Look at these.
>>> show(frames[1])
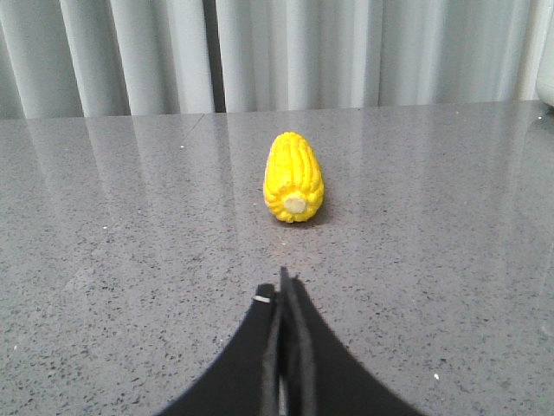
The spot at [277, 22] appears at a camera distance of 70.2 centimetres.
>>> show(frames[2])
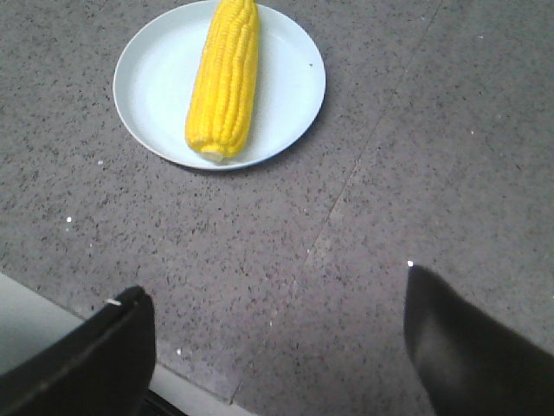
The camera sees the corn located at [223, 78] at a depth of 34.5 centimetres.
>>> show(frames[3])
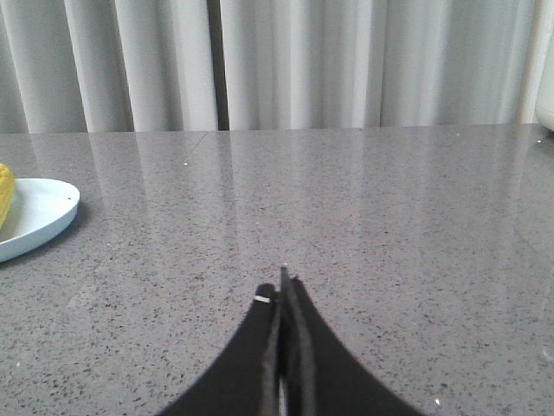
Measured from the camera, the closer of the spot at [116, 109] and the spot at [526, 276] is the spot at [526, 276].
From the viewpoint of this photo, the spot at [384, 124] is 77.2 centimetres away.
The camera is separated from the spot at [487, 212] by 41.3 centimetres.
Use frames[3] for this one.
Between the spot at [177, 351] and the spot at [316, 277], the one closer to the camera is the spot at [177, 351].
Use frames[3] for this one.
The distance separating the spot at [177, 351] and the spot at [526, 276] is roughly 24.7 centimetres.
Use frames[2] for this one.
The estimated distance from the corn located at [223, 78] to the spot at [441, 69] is 21.4 centimetres.
